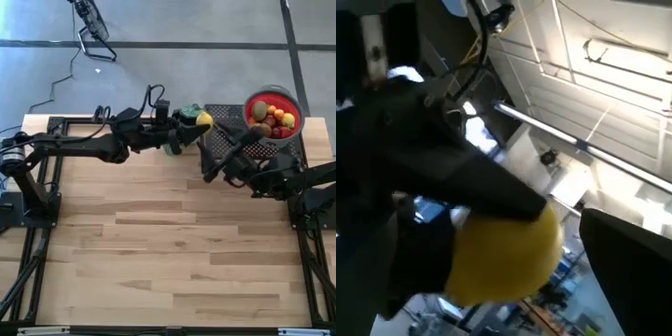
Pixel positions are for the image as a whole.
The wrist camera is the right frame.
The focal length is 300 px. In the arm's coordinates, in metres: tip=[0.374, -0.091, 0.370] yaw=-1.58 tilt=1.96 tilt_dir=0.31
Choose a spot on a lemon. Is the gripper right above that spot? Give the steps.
Lemon: pixel (503, 252)
Going straight down, the gripper lands at: (495, 218)
Gap right in the image ≈ 0.009 m
Gap up in the image ≈ 0.000 m
Image right, in the arm's axes = (cos(yaw), sin(yaw)) = (cos(-1.58), sin(-1.58)) = (-0.009, -1.000)
Image up, in the arm's axes = (-sin(yaw), cos(yaw)) = (1.000, -0.009)
Move = gap right × image right + gap up × image up = 0.009 × (-0.009, -1.000) + 0.000 × (1.000, -0.009) = (0.000, -0.009) m
New position = tip + move = (0.374, -0.091) + (0.000, -0.009) = (0.374, -0.100) m
Length of the move = √(0.000² + (-0.009)²) = 0.009 m
Lined up (within 0.02 m)? 0.009 < 0.02, so yes
